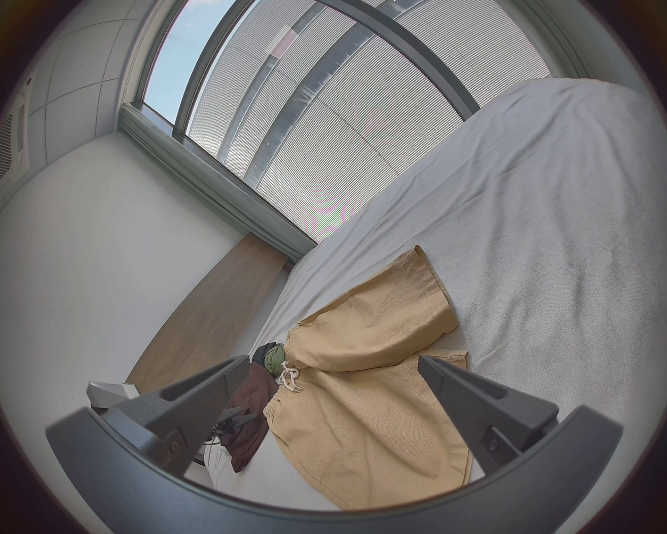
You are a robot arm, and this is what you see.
(1) Say the depth of pixel column 408, row 402. Reply in plain English.
Solution: The range from the camera to pixel column 408, row 402 is 0.18m.
(2) Could you tell me how far apart pixel column 205, row 239 and pixel column 257, row 239 really are? Reply in plain English.
Solution: The straight-line distance between pixel column 205, row 239 and pixel column 257, row 239 is 0.41m.
(3) Let me know the depth of pixel column 224, row 242. Reply in plain English.
Solution: From the lens, pixel column 224, row 242 is about 1.29m away.
(4) Need the camera-distance difference: pixel column 205, row 239 minus pixel column 376, row 257. Reply in plain English.
Solution: The front-to-back separation from pixel column 376, row 257 back to pixel column 205, row 239 is 0.67m.
(5) Please estimate how far pixel column 248, row 223 lies from pixel column 224, row 242. Reply in plain English.
Solution: The distance of pixel column 248, row 223 from pixel column 224, row 242 is about 0.24m.
